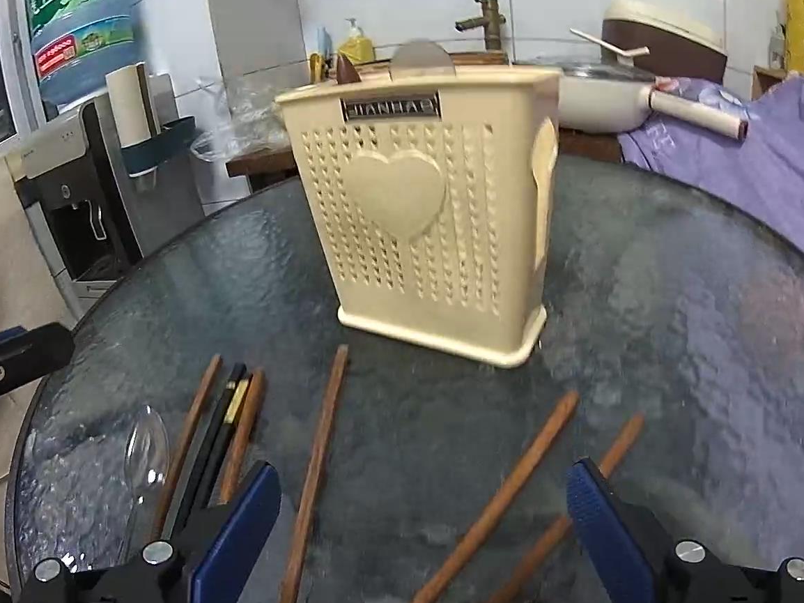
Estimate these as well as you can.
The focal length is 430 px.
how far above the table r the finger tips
6.2 centimetres

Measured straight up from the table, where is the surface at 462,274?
5.7 centimetres

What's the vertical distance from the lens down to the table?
17.3 centimetres

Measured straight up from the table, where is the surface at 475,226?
8.7 centimetres

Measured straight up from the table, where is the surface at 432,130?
13.4 centimetres

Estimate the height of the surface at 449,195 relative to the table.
10.2 centimetres

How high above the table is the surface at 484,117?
14.0 centimetres

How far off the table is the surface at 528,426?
0.0 centimetres

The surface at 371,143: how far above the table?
12.7 centimetres

